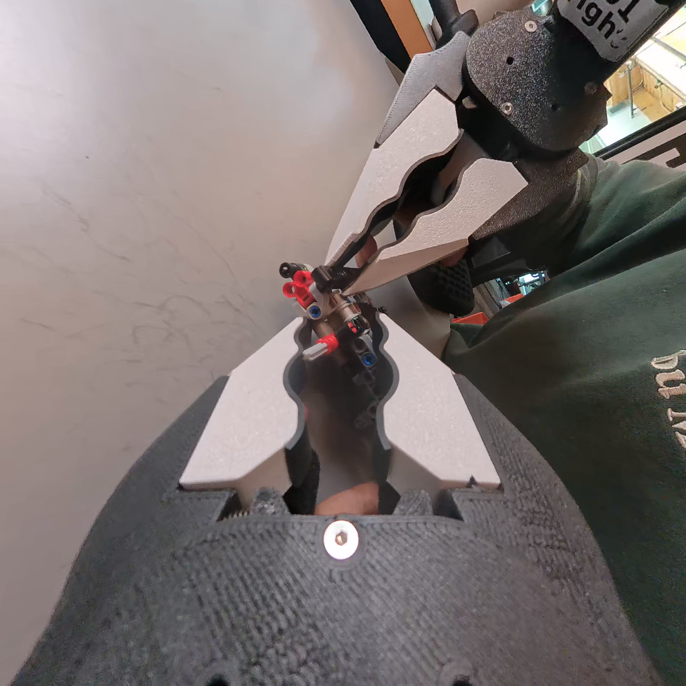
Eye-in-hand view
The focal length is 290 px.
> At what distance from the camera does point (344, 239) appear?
0.14 m
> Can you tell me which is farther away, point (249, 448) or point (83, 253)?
point (83, 253)
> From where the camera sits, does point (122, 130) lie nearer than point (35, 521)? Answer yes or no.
no
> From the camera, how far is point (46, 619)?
0.07 m
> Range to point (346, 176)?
0.26 m
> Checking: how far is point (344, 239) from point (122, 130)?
0.11 m
